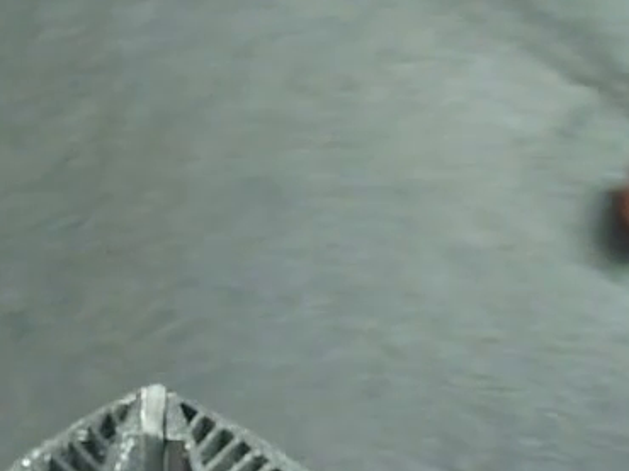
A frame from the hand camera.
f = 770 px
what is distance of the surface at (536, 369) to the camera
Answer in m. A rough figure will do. Roughly 0.16 m.
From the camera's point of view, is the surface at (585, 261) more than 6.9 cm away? yes
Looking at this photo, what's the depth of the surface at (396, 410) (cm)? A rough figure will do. Roughly 15 cm.
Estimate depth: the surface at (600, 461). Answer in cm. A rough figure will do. The surface at (600, 461) sits about 15 cm away.
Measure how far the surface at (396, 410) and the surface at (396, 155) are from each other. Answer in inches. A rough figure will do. Estimated: 2 in.
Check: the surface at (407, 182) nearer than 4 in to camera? no
